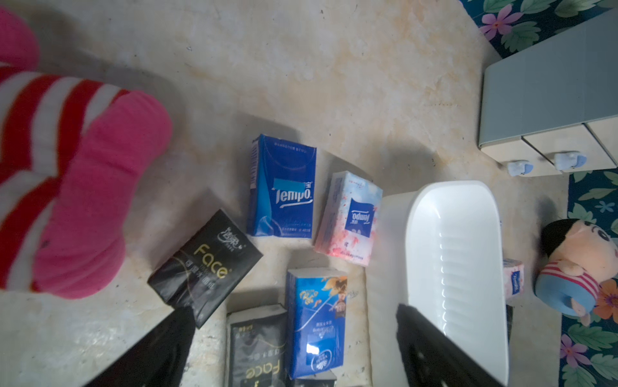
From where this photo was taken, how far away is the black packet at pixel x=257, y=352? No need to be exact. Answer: 6 inches, roughly.
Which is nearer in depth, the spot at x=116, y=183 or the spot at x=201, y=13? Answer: It looks like the spot at x=116, y=183 is nearer.
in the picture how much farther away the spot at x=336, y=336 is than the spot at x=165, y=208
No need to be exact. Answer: 1 inch behind.
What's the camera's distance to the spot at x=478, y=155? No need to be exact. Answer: Depth: 14 inches.
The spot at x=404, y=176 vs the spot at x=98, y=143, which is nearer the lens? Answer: The spot at x=98, y=143 is closest.
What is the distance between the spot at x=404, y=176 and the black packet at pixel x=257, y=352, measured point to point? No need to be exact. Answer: The distance is about 9 inches.
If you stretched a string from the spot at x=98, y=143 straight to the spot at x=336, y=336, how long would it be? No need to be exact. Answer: Close to 8 inches.
